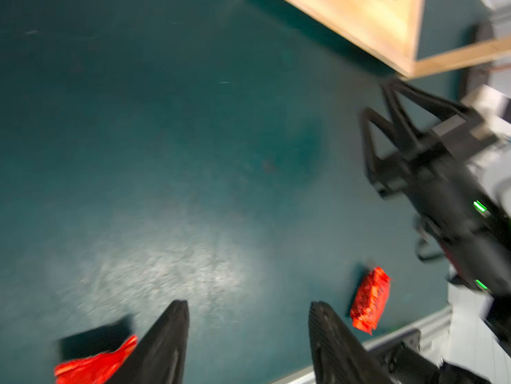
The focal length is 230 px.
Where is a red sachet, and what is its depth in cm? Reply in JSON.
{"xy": [371, 296], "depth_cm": 35.9}
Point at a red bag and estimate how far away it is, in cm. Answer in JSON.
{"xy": [82, 375], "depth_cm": 17.3}
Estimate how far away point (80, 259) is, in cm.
17.9
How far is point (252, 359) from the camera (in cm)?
27.7
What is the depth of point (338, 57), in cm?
30.4
